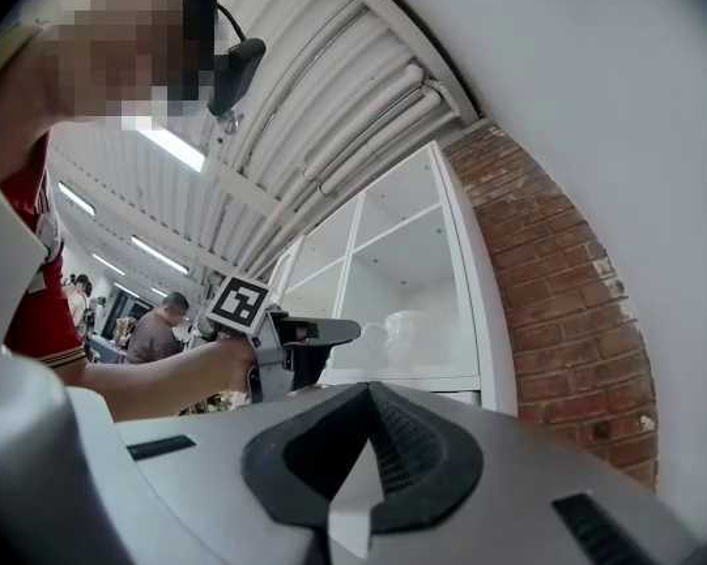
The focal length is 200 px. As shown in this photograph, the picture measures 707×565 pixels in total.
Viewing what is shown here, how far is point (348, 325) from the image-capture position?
0.273 metres

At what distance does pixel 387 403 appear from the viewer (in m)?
0.087

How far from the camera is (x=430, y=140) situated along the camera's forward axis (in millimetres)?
1012

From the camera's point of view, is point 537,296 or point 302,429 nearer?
point 302,429

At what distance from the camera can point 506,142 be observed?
65.2 cm

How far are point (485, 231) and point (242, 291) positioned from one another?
2.326 feet

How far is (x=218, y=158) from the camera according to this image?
1.602 metres

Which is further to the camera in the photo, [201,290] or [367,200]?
[201,290]

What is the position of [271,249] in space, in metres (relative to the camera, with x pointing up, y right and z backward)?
(0.368, -0.932, -2.149)

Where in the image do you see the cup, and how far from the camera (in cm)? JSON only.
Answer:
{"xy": [409, 333], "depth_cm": 28.7}

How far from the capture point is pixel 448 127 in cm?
95.1

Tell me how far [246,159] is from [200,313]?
261.7 centimetres

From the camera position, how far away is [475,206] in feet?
2.158

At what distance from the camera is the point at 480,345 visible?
19.3cm

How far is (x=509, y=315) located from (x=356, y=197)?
0.647 m

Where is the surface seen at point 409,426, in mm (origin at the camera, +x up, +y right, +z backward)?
(-60, 22, -69)

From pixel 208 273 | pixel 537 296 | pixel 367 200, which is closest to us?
pixel 537 296

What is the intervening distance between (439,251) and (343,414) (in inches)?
17.64
